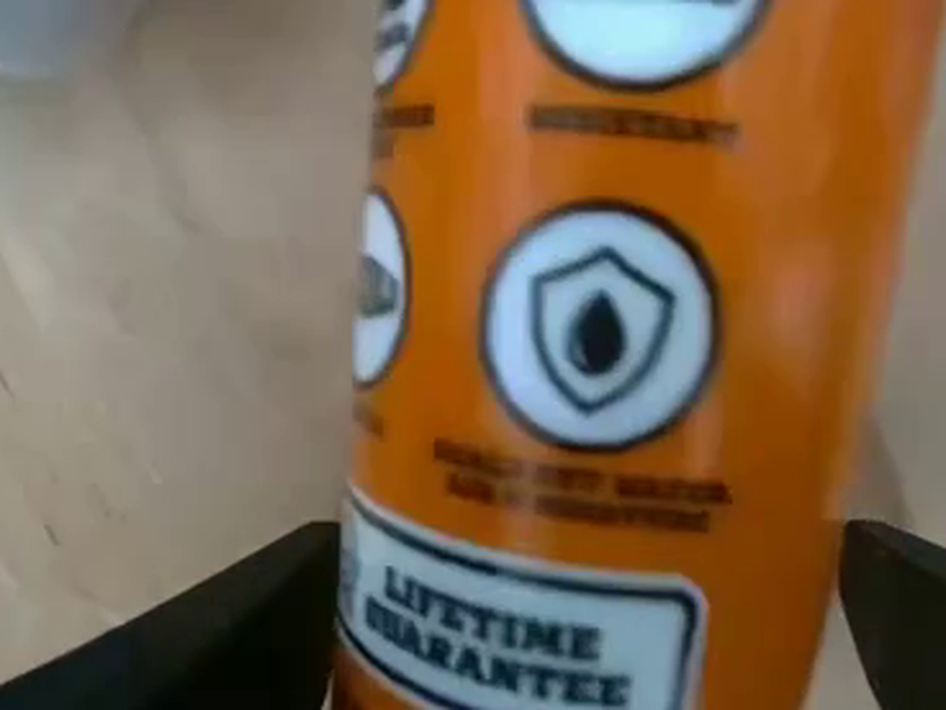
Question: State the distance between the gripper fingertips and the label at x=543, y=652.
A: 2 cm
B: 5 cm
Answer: B

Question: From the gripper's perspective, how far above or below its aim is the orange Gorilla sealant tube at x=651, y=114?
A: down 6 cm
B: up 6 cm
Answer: B

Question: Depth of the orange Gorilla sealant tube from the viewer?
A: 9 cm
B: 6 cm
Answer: B

